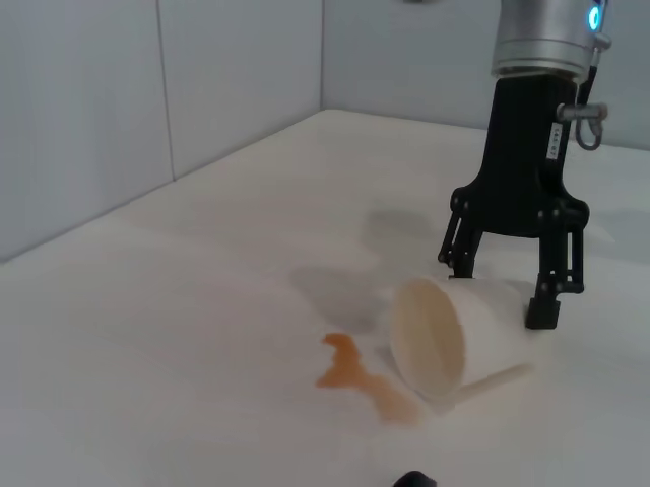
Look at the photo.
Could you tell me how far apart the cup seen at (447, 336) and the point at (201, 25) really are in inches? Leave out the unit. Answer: 17.8
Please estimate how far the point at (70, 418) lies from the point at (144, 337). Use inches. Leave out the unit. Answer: 3.2
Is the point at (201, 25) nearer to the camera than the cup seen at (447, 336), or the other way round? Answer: cup seen at (447, 336)
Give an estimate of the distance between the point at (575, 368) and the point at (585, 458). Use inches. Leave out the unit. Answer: 3.2
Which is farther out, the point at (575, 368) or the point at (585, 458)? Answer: point at (575, 368)
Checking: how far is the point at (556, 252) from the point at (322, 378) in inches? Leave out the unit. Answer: 6.3
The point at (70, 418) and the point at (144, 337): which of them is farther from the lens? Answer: point at (144, 337)
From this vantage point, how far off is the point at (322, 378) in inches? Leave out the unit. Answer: 15.3
